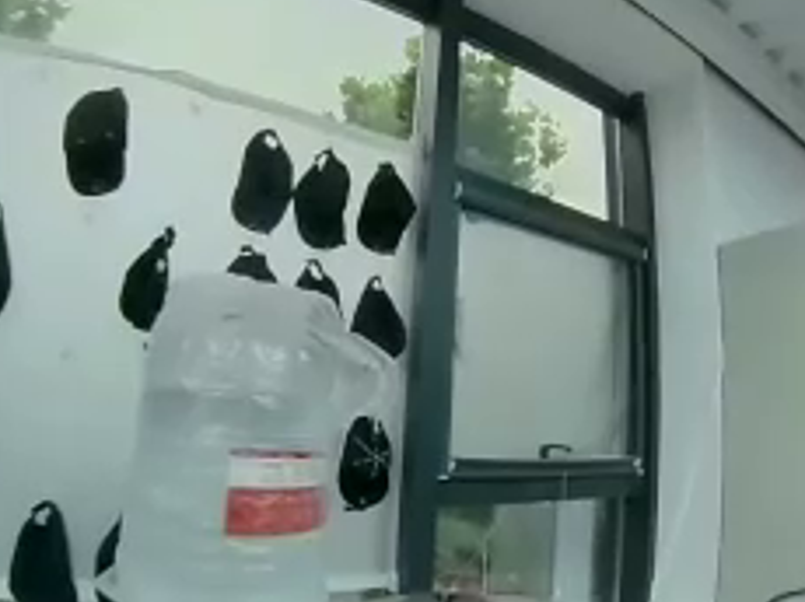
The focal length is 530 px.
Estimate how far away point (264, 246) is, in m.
1.223
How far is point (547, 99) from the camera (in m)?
1.835
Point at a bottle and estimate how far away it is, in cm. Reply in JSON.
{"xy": [239, 481], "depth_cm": 55.7}
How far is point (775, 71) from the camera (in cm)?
205.9
